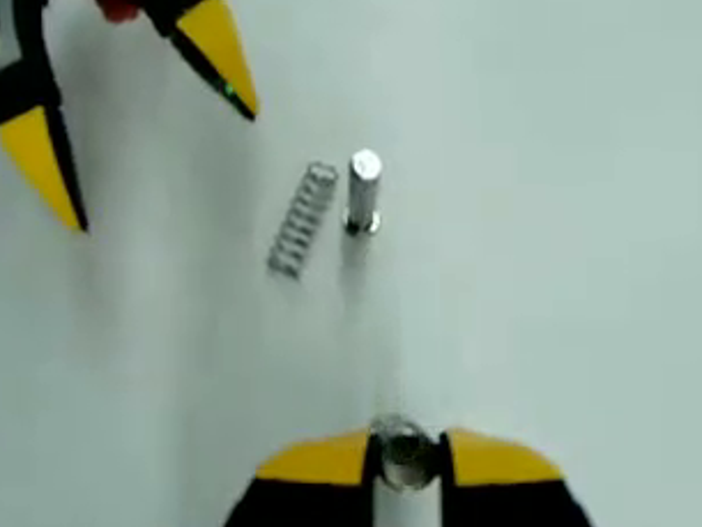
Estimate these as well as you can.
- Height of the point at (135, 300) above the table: 0.0 cm
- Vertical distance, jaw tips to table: 7.3 cm
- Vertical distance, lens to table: 21.1 cm
